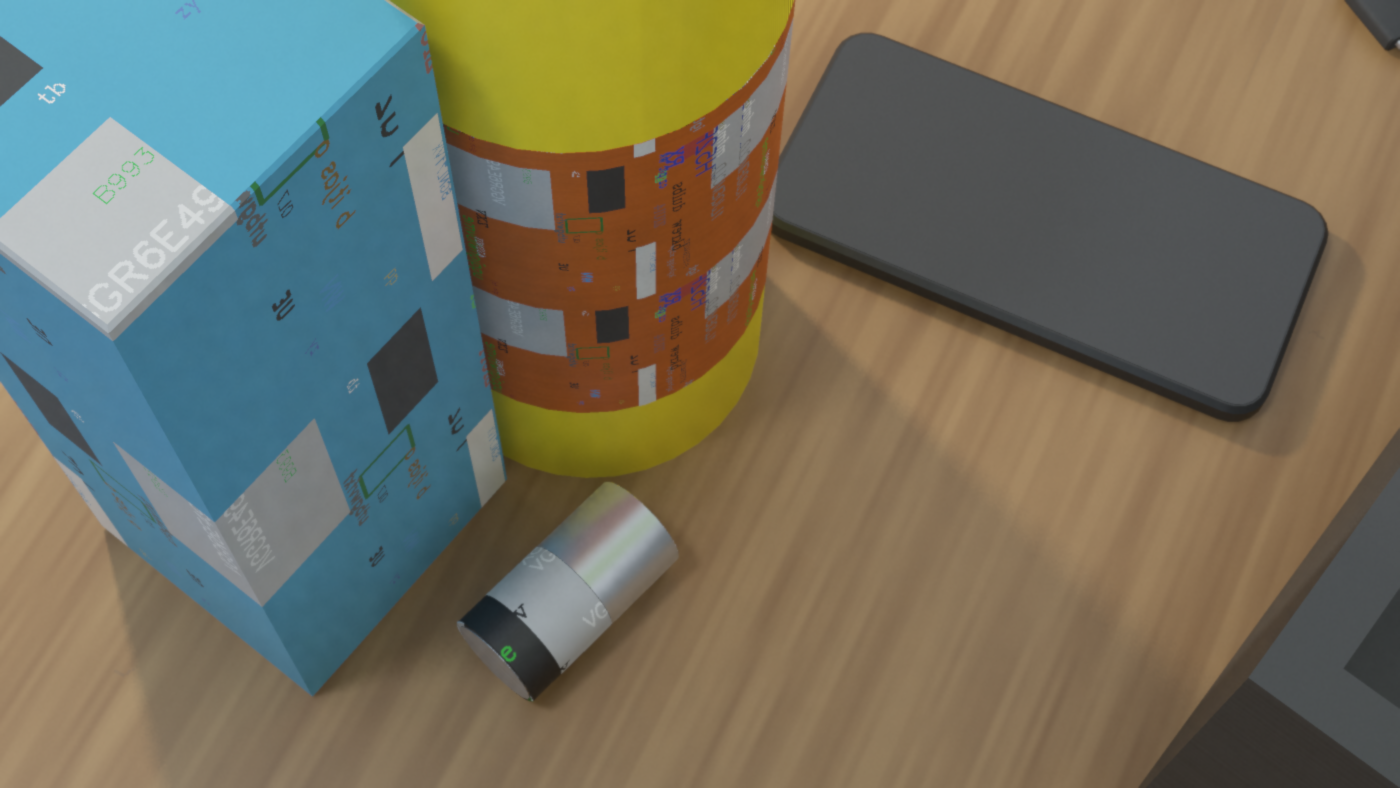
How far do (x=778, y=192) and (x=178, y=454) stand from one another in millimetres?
227

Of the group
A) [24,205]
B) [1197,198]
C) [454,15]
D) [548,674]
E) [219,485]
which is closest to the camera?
[24,205]

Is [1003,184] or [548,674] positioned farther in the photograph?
[1003,184]

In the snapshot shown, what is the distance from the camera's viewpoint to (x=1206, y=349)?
51.1cm

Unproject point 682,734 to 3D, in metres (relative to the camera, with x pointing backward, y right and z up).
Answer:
(-0.474, -0.004, -0.082)

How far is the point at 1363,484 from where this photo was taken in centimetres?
47.4

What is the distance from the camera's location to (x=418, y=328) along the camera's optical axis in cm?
39.6

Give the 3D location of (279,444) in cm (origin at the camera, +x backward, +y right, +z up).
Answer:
(-37.3, -8.0, -1.0)

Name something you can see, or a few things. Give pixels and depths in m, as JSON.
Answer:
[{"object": "box", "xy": [245, 301], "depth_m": 0.329}]

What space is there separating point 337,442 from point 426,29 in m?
0.097

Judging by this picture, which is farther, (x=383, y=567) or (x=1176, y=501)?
(x=1176, y=501)

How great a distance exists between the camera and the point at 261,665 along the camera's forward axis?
0.479m

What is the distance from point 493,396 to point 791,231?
3.99 inches

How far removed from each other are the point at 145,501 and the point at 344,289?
84mm

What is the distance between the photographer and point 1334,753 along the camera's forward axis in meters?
0.357

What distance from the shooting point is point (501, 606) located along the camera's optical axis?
1.510 feet

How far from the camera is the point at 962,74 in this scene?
1.788 ft

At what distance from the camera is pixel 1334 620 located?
363 mm
